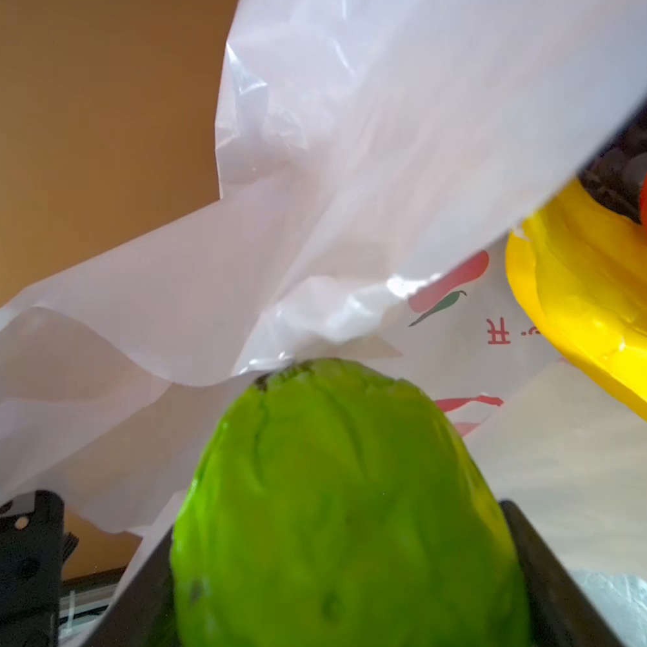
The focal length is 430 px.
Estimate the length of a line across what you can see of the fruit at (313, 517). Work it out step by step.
Physical size ≈ 5.4 cm
Edge pixels: (179, 517), (503, 517)
Apparent size = 503 - 179 = 324 px
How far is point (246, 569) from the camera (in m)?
0.061
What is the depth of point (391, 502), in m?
0.066
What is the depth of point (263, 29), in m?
0.149
